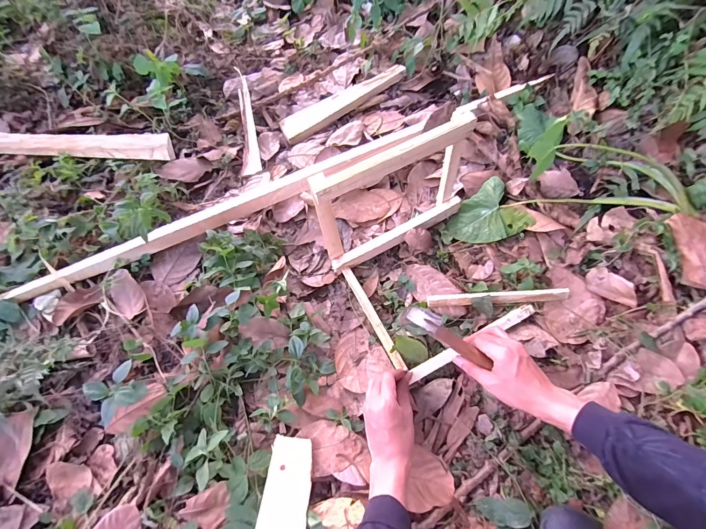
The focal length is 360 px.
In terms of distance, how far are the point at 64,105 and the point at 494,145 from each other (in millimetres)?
1078

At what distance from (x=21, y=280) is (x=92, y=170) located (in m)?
0.283

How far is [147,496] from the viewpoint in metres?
0.508

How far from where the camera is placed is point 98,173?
79.9 centimetres

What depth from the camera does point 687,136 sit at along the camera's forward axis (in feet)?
2.091

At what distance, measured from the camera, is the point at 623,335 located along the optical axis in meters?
0.565

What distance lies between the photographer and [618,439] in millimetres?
384

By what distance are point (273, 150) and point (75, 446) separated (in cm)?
69.0

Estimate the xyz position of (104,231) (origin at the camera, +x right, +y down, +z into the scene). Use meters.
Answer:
(-0.471, -0.062, 0.680)

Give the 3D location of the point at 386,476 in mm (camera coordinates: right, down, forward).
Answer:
(44, 277, 468)

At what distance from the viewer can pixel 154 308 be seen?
650 mm

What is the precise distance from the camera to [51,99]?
0.945 meters

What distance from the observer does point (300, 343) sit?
59.2 centimetres

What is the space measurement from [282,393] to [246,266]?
23.2 cm

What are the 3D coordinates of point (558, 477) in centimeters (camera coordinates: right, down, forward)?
(28.7, 29.8, 50.1)

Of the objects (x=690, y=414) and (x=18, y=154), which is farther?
(x=18, y=154)

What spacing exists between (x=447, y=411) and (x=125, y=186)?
78.0 centimetres

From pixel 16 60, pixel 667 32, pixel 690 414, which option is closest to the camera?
pixel 690 414

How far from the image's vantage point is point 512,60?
86.2cm

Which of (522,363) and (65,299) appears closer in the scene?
(522,363)

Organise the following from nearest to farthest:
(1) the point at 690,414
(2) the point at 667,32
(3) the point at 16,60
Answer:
(1) the point at 690,414, (2) the point at 667,32, (3) the point at 16,60

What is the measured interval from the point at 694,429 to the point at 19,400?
986mm
